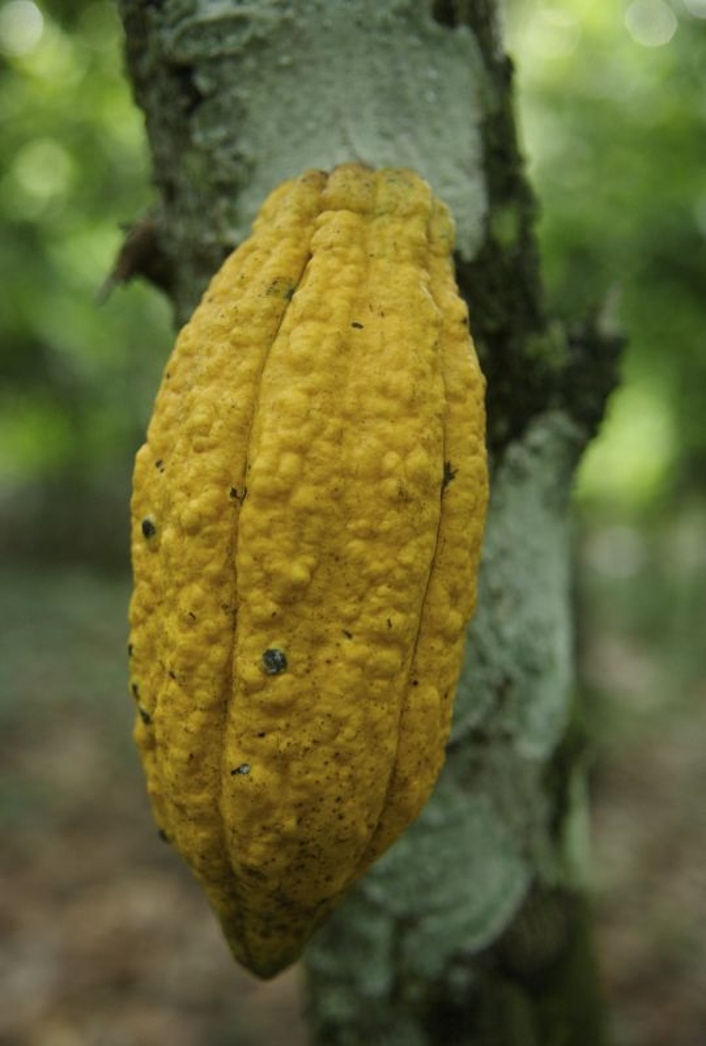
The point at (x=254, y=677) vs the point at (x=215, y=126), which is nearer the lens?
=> The point at (x=254, y=677).
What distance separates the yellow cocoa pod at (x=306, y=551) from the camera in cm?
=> Around 26.5 cm.
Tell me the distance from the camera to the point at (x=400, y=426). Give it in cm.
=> Around 26.9 cm.
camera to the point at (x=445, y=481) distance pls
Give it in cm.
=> Around 27.7 cm.
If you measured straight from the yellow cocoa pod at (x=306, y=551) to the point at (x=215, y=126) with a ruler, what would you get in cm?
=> Around 14.0 cm.
